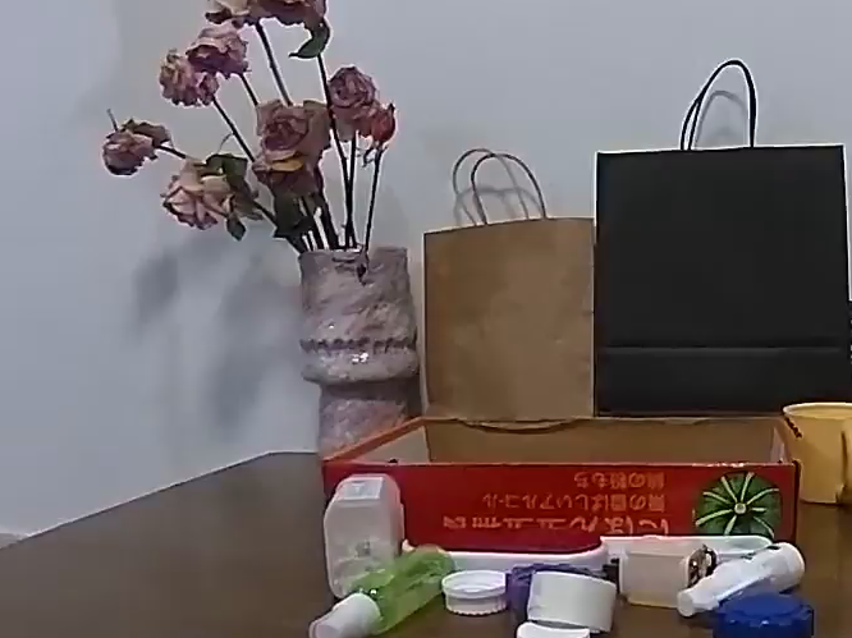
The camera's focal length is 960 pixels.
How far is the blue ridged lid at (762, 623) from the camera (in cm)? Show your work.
True size ≈ 5.6 cm
Endpoints: (709, 625), (815, 622)
Size in pixels = √((815 - 709)² + (625 - 622)²) = 106 px
Distance = focal length × true size / size in pixels = 960 × 5.6 / 106 = 50.7 cm
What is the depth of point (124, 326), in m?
1.241
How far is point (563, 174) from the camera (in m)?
1.062
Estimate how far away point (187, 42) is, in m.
1.158
